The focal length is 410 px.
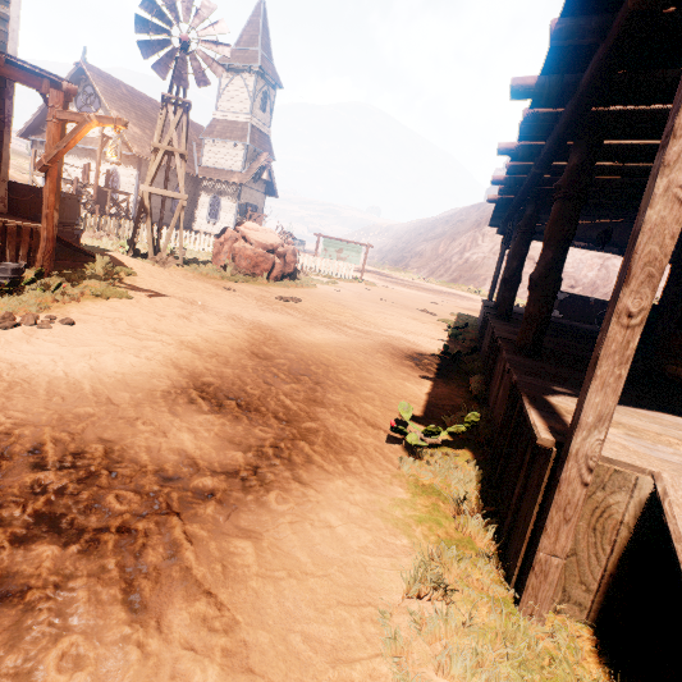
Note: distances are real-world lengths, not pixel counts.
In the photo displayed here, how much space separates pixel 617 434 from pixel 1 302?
284 inches

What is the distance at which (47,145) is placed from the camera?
6.67m

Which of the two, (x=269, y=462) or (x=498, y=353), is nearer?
(x=269, y=462)

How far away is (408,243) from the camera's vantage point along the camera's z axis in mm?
67147

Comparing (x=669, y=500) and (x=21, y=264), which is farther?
(x=21, y=264)

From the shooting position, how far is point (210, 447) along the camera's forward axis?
3.32 metres

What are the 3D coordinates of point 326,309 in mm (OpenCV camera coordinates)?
(-421, -947, 11580)

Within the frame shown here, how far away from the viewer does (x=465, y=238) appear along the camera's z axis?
180 ft

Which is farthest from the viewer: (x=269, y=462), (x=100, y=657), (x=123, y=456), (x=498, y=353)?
(x=498, y=353)

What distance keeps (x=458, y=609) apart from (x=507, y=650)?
0.26 meters

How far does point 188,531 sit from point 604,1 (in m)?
4.28

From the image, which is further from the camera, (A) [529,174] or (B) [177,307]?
(B) [177,307]

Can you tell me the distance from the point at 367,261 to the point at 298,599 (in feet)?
215

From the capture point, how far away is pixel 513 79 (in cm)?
373

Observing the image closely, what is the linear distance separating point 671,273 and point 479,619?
11.3 m

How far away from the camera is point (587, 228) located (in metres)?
12.8

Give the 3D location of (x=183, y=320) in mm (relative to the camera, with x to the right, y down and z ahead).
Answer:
(-2756, -378, 7032)

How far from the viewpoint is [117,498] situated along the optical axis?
254 cm

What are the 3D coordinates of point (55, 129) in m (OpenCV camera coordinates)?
(-4.92, -3.65, 6.65)

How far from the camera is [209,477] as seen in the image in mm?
2895

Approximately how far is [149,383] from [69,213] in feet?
31.5

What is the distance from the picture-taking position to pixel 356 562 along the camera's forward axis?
248cm

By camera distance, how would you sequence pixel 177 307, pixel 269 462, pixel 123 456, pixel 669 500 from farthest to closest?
pixel 177 307, pixel 269 462, pixel 123 456, pixel 669 500
